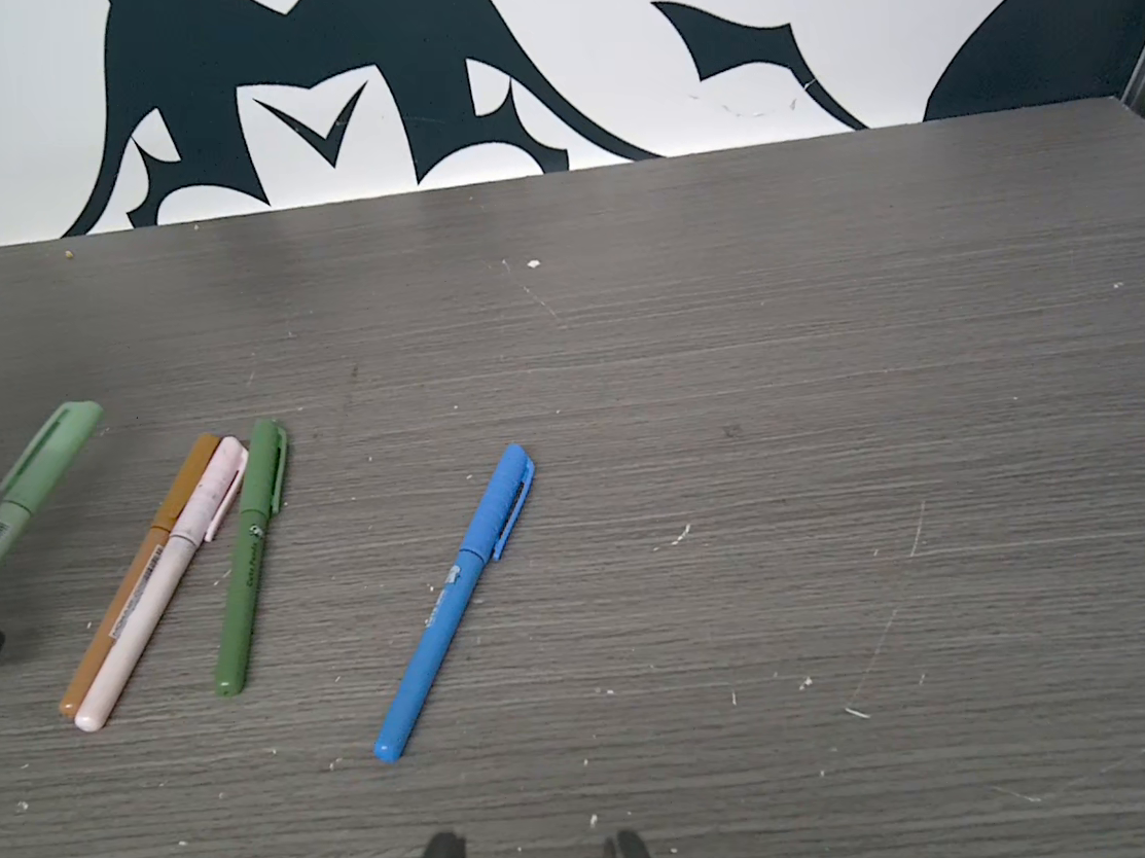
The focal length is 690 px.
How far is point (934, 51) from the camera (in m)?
0.484
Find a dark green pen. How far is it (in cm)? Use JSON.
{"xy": [270, 438], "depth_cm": 35.0}
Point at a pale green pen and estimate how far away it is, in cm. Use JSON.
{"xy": [64, 433], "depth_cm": 32.7}
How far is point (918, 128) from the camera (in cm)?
47.8
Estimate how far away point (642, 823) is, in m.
0.224
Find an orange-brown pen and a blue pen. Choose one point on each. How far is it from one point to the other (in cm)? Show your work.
Orange-brown pen: pixel (208, 442), depth ≈ 35.4 cm
Blue pen: pixel (510, 485), depth ≈ 30.8 cm
Gap across the image ≈ 15.7 cm
Depth gap = 35.4 − 30.8 = 4.6 cm
Total distance = √(gap across the image² + depth gap²) = √(15.7² + 4.6²) = 16.4 cm
